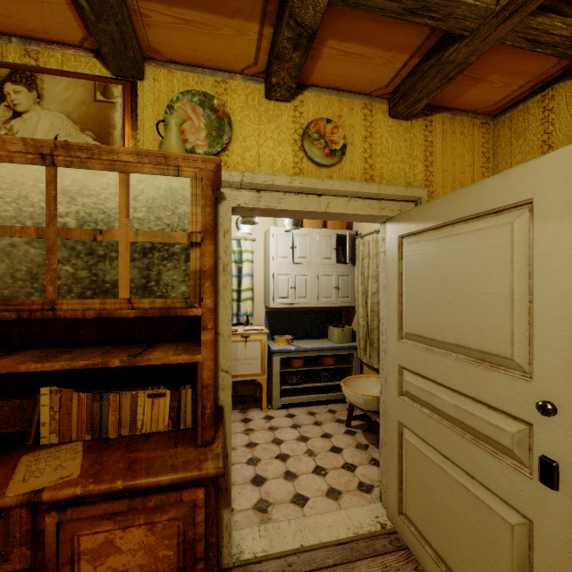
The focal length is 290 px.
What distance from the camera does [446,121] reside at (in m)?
2.06

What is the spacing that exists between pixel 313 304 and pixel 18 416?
320 centimetres

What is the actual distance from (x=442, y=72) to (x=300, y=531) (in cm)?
289

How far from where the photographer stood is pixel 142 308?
1.17 m

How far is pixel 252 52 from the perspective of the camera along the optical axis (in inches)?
61.4

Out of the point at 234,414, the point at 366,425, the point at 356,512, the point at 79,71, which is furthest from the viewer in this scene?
the point at 234,414

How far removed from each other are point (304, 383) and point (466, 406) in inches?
112

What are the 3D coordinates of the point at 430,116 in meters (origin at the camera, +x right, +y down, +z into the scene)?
(1.02, -1.20, 2.03)

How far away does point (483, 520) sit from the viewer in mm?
1269

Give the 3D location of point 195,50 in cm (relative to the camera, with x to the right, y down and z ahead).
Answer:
(-49, -127, 155)

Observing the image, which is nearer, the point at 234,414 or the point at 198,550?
the point at 198,550

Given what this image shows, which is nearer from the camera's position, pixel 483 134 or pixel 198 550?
pixel 198 550

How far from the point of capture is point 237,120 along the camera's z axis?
5.65ft

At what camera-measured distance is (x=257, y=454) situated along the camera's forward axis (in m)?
2.80

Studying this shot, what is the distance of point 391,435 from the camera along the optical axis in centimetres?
195

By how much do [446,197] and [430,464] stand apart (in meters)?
1.45

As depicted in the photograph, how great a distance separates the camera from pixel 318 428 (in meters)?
3.31

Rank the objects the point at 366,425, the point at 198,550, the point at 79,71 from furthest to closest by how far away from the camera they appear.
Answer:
the point at 366,425
the point at 79,71
the point at 198,550

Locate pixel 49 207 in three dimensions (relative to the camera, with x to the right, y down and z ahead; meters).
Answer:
(-0.91, -0.30, 1.10)

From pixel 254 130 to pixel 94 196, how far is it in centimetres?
102

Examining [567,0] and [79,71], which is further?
[79,71]

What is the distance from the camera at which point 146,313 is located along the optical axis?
1183 millimetres

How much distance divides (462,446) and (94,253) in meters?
1.87
